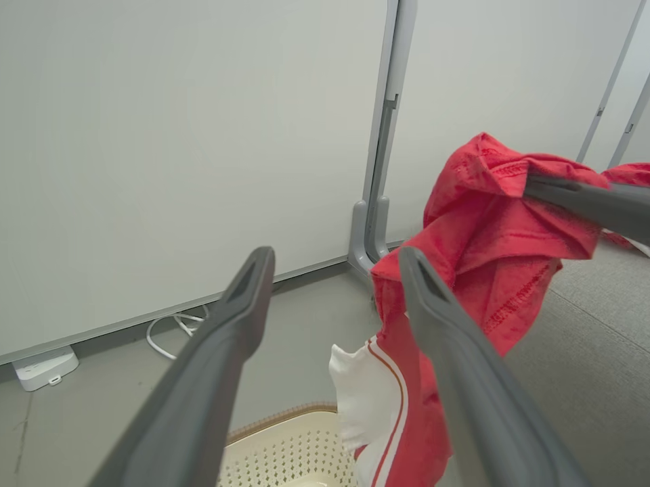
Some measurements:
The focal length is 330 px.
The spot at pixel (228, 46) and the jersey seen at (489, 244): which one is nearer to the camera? The jersey seen at (489, 244)
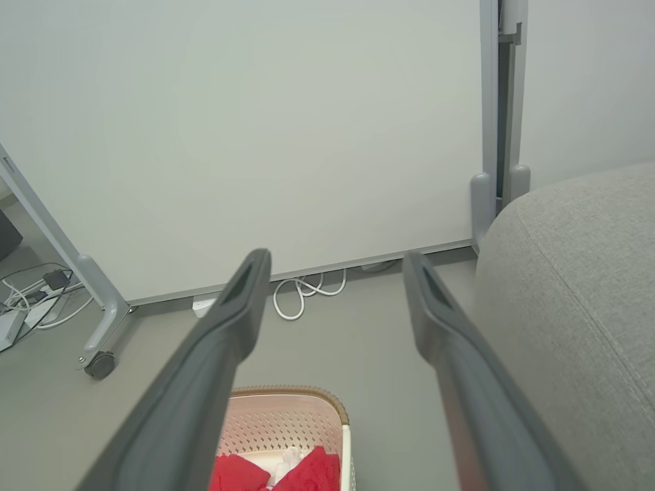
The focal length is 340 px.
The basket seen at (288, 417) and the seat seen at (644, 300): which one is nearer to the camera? The seat
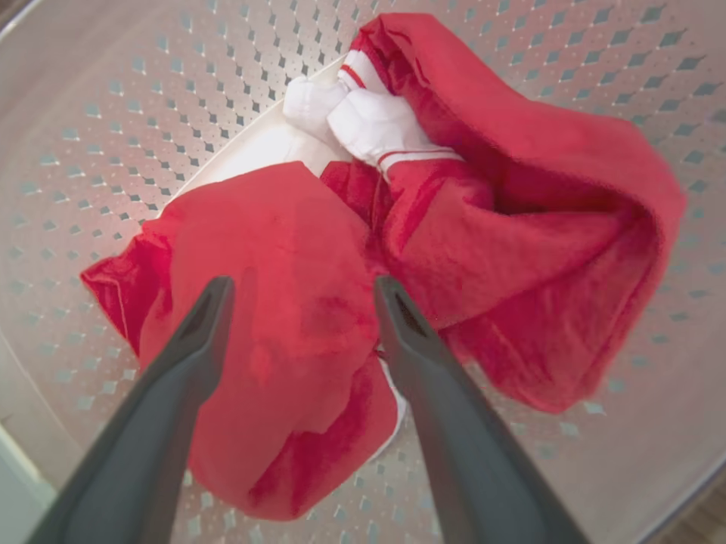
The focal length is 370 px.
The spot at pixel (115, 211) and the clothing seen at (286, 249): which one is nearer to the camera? The clothing seen at (286, 249)
